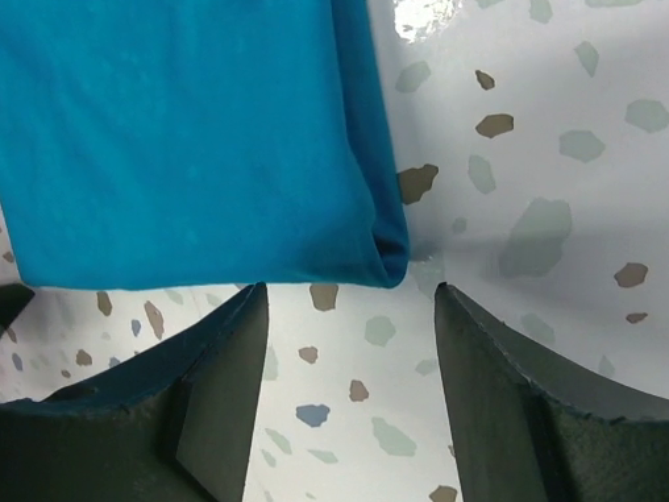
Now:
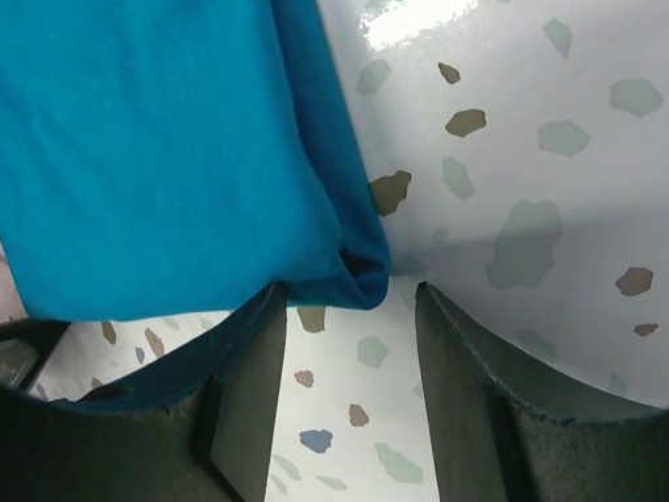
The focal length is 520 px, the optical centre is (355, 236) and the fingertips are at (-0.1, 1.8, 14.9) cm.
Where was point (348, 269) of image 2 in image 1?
[377, 249]
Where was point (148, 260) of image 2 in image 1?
[171, 231]
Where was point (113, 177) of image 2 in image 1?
[142, 149]
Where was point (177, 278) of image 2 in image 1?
[203, 249]
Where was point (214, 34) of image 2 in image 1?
[271, 23]
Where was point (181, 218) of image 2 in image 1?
[212, 192]
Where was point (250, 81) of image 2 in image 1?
[304, 69]
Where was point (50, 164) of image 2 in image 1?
[74, 132]
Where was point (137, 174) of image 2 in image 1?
[169, 148]
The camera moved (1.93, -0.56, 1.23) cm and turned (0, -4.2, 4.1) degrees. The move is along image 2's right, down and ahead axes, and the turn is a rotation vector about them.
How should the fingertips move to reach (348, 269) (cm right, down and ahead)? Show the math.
Same point in image 1: (377, 249)
Lens distortion: small
Without the rotation = (377, 249) rotated by (0, 4.2, -4.1) degrees = (416, 246)
Shift in x = 416 − 348 = 68 px
Pixels from centre = 416 − 355 = 61 px
Depth = (focal length × move right − pixels from centre × move ahead) / shift = (520 × 1.93 − 61 × 1.23) / 68 = (1003.6 − 75.03) / 68 = 928.57 / 68 = 13.7 cm
Right of the camera = (x − centre x) × depth / focal length = (348 − 355) × 13.7 / 520 = -0.2 cm
Down from the camera = (y − centre y) × depth / focal length = (269 − 236) × 13.7 / 520 = 0.9 cm
From the fingertips = (right, down, depth) − fingertips = (-0.2, 0.9, 13.7) − (-0.1, 1.8, 14.9) = (-0.1, -0.9, -1.2) cm
Would the fingertips close on that exact spot? maybe
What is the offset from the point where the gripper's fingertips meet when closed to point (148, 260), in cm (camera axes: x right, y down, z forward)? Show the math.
Same point in image 1: (171, 231)
Lens distortion: small
Without the rotation = (171, 231) rotated by (0, 4.2, -4.1) degrees = (213, 243)
Shift in x = 213 − 148 = 65 px
Pixels from centre = 213 − 355 = -142 px
Depth = (focal length × move right − pixels from centre × move ahead) / shift = (520 × 1.93 − (-142) × 1.23) / 65 = (1003.6 − (-174.66)) / 65 = 1178.26 / 65 = 18.1 cm
Right of the camera = (x − centre x) × depth / focal length = (148 − 355) × 18.1 / 520 = -7.2 cm
Down from the camera = (y − centre y) × depth / focal length = (260 − 236) × 18.1 / 520 = 0.8 cm
From the fingertips = (right, down, depth) − fingertips = (-7.2, 0.8, 18.1) − (-0.1, 1.8, 14.9) = (-7.1, -1.0, 3.2) cm
Would the fingertips close on that exact spot? no
